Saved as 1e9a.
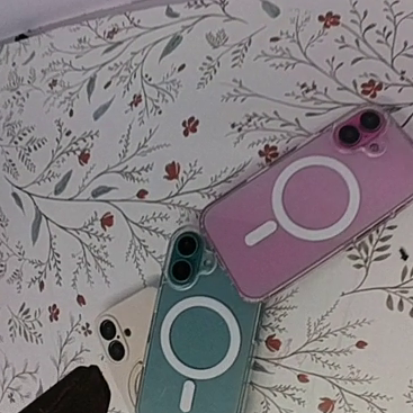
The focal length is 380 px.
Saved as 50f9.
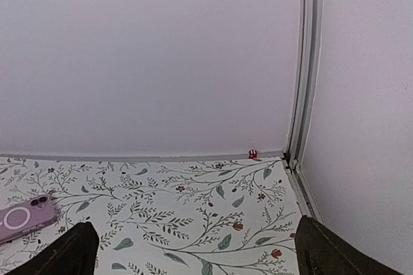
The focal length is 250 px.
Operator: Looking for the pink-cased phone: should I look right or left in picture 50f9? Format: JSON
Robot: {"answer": "left"}
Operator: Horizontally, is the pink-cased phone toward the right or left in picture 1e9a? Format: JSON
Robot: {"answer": "right"}
